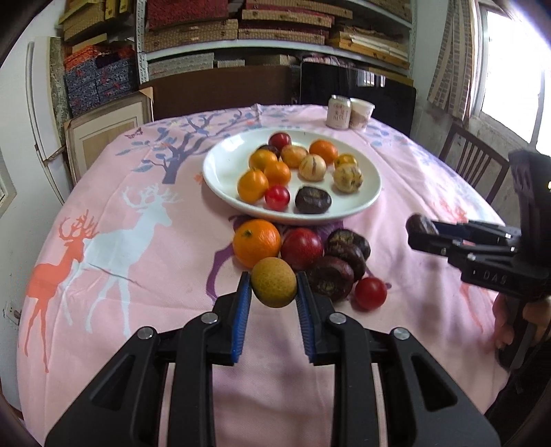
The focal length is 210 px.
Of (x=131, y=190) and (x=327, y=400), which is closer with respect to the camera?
(x=327, y=400)

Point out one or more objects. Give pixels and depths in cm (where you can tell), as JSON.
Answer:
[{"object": "wooden chair", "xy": [472, 165]}, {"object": "red fruit", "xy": [302, 247], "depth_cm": 18.1}, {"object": "pink deer-print tablecloth", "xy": [113, 240], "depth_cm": 20.3}, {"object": "small tomato", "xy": [370, 292], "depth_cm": 15.5}, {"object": "white plate", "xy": [224, 168], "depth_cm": 30.5}, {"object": "small yellow-brown round fruit", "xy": [273, 281], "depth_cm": 10.8}]

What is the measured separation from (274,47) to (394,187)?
1204 millimetres

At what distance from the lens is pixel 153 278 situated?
0.18 meters

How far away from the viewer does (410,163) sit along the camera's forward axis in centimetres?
38.1

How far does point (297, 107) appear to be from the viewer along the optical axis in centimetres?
64.8

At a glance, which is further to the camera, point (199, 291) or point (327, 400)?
point (199, 291)

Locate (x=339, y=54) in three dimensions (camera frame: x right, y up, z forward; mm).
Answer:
(437, 1130, 996)

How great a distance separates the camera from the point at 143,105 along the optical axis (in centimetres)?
87.3

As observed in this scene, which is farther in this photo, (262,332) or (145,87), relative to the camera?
(145,87)

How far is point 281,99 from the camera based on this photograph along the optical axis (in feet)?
3.68

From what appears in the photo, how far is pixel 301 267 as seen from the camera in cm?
18.2

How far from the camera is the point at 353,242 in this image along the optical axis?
20.2 centimetres

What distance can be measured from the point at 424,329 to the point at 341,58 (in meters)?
1.61

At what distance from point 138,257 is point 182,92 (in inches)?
45.40

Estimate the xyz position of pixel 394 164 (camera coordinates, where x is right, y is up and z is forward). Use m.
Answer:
(0.258, 0.130, 0.381)

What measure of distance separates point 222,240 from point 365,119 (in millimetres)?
524

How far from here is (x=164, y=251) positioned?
20.4 centimetres
